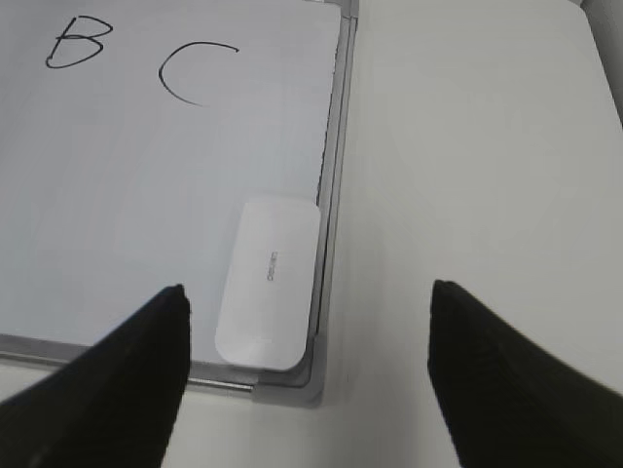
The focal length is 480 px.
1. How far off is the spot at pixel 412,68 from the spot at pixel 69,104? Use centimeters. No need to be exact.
Looks like 35 centimeters.
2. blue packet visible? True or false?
False.
